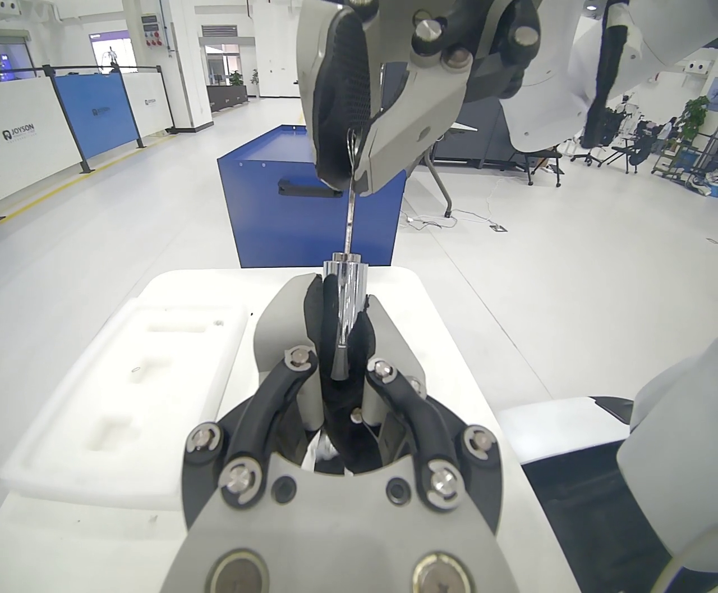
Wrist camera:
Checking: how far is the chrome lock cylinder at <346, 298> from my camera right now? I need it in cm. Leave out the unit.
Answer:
11.1
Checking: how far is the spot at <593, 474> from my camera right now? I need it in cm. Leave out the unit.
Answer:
55.2
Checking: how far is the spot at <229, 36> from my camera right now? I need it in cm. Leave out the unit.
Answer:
517.1
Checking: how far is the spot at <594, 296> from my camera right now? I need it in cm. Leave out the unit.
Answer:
166.5
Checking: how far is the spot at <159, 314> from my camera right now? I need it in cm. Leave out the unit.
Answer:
44.6
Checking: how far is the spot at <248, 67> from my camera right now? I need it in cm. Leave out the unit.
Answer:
559.3
